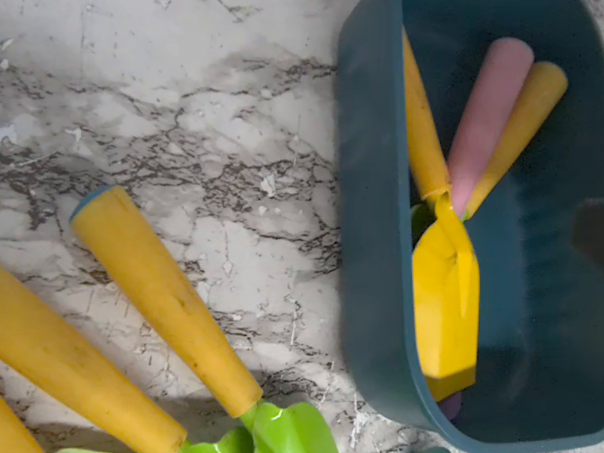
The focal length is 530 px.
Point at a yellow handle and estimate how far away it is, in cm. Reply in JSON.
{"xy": [113, 228], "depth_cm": 20.5}
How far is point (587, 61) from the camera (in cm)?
31.1
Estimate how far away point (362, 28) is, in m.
0.26
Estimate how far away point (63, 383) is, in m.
0.19
